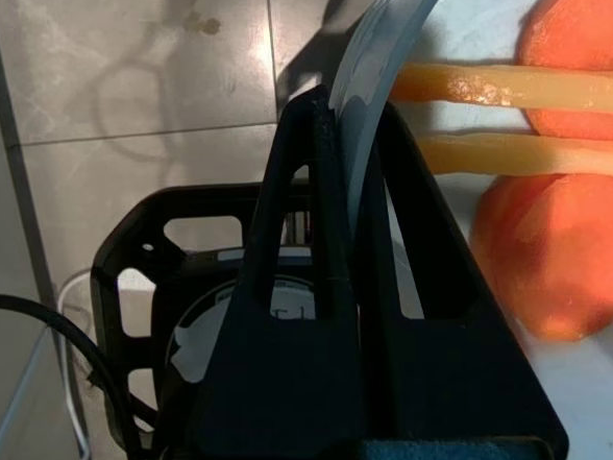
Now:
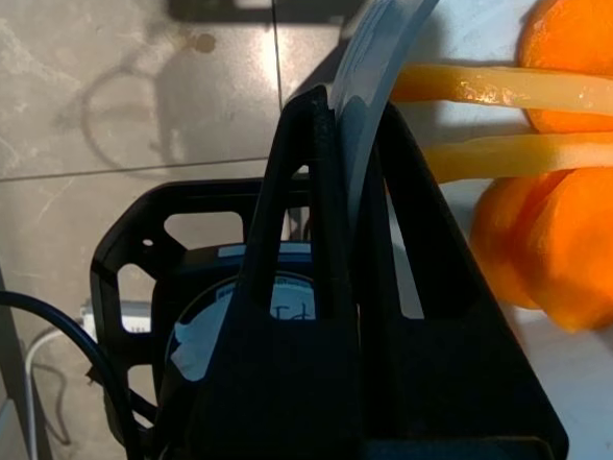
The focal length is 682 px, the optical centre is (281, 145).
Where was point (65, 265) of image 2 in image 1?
[93, 217]
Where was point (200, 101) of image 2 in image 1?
[207, 76]
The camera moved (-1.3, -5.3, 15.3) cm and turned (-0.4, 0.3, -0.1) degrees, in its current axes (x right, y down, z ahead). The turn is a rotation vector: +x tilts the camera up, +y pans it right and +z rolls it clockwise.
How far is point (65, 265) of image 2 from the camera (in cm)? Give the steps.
Same point in image 1: (93, 217)
Lens distortion: small
With the camera's turn undone = (93, 217) rotated by (0.4, -0.3, 0.1) degrees = (89, 212)
Shift in y = 212 - 265 = -53 px
Pixels from centre = 212 - 145 = 67 px
Depth = (focal length * move down - pixels from centre * move ahead) / shift = (682 * (-5.3) - 67 * 15.3) / (-53) = (-3614.6 - 1025.1) / (-53) = -4639.7 / (-53) = 87.5 cm
